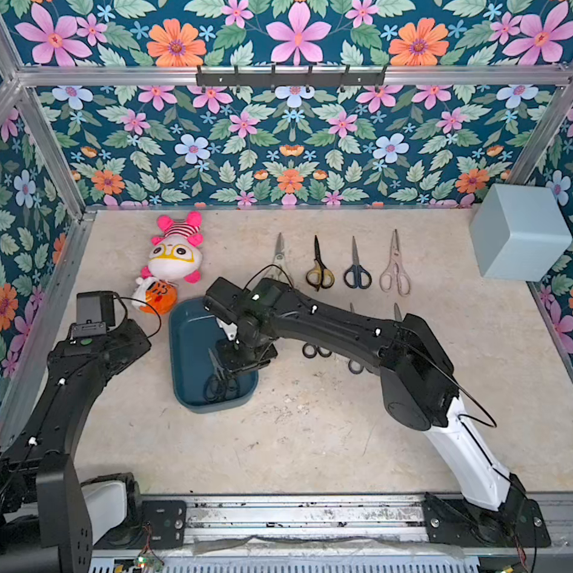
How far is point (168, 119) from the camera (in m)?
1.056
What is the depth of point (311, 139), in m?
1.106
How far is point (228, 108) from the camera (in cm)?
103.9
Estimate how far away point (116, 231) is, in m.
1.190
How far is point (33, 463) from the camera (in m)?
0.430
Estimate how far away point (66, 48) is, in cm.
92.5
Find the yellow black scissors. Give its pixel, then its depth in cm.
(320, 276), 107.4 cm
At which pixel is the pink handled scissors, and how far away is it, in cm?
(395, 277), 108.6 cm
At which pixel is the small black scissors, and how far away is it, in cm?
(357, 275), 108.1 cm
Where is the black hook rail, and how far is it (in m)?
(237, 79), 0.942 m
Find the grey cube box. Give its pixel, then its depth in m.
(519, 232), 0.969 m
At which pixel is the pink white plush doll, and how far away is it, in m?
(174, 256), 1.031 m
